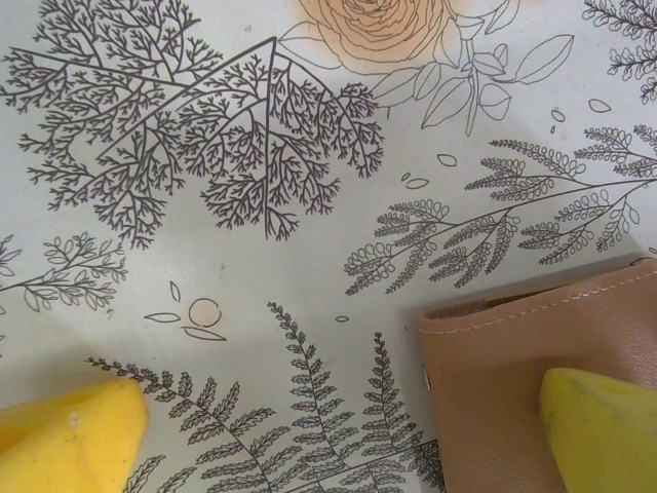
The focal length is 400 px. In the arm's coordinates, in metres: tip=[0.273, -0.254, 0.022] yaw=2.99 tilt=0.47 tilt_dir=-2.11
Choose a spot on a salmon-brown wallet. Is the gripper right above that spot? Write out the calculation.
Salmon-brown wallet: pixel (489, 351)
Going straight down, the gripper lands at: (333, 381)
Error right in the picture: about 0.037 m
Error up in the picture: about 0.008 m
Picture right, in the arm's axes = (cos(yaw), sin(yaw)) = (cos(2.99), sin(2.99)) = (-0.989, 0.151)
Picture up, in the arm's axes = (-sin(yaw), cos(yaw)) = (-0.151, -0.989)
Move = error right * picture right + error up * picture up = 0.037 * (-0.989, 0.151) + 0.008 * (-0.151, -0.989) = (-0.038, -0.002) m
Goal = tip + move = (0.273, -0.254) + (-0.038, -0.002) = (0.235, -0.256) m
Distance to move = sqrt((-0.038)^2 + (-0.002)^2) = 0.038 m
Lined up (within 0.02 m)? 0.038 >= 0.02, so no
